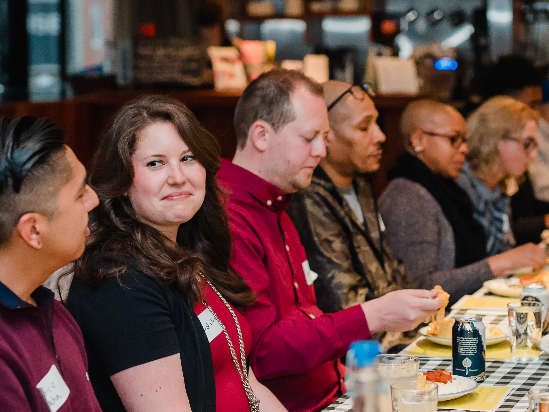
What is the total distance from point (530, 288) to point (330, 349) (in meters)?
0.60

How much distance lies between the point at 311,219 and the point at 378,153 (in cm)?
50

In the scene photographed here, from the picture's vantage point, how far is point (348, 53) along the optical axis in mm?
8985

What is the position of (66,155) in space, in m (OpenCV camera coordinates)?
(-0.35, -0.09, 1.74)

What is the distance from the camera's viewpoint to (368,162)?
349 centimetres

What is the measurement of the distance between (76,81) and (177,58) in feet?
3.72

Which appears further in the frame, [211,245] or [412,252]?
[412,252]

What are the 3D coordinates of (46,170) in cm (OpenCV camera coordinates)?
(-38, -6, 170)

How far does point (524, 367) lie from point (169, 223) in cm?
88

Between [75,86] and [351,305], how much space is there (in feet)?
16.4

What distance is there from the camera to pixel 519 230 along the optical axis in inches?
189

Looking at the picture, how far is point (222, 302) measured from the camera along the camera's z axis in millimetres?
2292

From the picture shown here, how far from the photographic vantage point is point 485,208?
4538mm

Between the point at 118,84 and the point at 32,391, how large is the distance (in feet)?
21.0

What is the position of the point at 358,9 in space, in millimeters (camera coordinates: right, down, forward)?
(787, -1841, 9304)

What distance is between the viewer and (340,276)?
3.22 metres

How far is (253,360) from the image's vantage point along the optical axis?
250 cm

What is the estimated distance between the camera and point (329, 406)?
2026 mm

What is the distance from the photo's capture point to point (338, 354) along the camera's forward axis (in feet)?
8.38

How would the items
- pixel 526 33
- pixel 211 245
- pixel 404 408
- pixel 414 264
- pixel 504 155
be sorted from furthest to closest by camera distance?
1. pixel 526 33
2. pixel 504 155
3. pixel 414 264
4. pixel 211 245
5. pixel 404 408

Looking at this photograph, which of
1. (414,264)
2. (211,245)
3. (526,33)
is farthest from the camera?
(526,33)

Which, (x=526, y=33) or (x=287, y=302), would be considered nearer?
(x=287, y=302)

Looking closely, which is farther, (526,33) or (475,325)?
(526,33)
